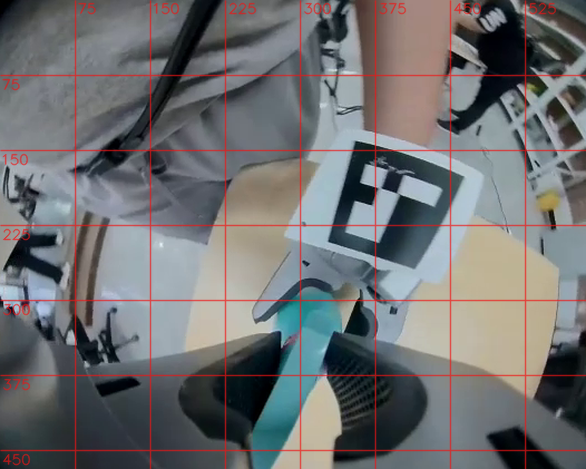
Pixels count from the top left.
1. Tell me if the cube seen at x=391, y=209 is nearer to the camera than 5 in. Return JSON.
{"result": true}
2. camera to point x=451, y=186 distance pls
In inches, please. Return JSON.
{"result_in": 3}
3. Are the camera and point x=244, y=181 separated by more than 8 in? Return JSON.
{"result": true}
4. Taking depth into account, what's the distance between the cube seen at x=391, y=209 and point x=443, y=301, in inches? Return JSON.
{"result_in": 11}
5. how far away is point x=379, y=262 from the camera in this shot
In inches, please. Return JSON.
{"result_in": 4}
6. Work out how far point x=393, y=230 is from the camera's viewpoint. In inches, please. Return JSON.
{"result_in": 3}
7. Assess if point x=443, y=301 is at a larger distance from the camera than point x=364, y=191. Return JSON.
{"result": true}
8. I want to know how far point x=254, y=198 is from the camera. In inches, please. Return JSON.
{"result_in": 14}
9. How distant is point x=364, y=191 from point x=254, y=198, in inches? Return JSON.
{"result_in": 11}
